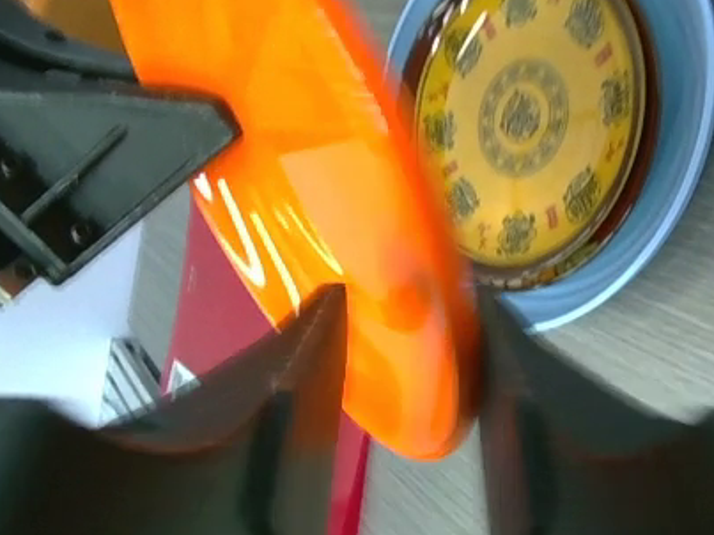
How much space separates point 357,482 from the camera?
445 mm

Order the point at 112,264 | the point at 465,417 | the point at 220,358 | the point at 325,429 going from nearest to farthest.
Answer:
1. the point at 325,429
2. the point at 465,417
3. the point at 220,358
4. the point at 112,264

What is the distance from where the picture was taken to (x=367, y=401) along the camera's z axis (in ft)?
0.61

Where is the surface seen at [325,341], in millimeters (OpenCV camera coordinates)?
(-5, 11, 111)

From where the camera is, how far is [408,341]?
16.4 cm

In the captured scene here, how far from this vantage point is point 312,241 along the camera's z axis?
8.06 inches

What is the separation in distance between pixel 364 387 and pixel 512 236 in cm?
15.1

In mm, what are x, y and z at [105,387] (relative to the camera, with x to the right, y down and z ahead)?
(-297, 140, 865)

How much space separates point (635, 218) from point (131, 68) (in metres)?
0.19

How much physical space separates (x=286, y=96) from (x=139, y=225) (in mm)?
651

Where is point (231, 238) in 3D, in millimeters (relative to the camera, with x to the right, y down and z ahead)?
(-40, -10, 230)

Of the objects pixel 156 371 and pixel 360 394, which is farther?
pixel 156 371

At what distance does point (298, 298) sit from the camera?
0.21 metres

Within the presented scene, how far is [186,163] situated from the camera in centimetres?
21.2

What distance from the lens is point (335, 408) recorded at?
4.78 inches

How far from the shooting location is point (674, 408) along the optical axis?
0.890ft

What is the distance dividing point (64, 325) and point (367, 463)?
1.644 ft

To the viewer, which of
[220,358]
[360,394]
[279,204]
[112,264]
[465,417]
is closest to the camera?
[465,417]

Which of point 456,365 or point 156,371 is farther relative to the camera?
point 156,371

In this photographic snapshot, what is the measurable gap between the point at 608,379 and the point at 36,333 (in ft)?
2.24

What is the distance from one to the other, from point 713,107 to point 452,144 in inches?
5.65

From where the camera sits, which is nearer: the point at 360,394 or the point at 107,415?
the point at 360,394

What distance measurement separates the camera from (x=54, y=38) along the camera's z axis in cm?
24.1
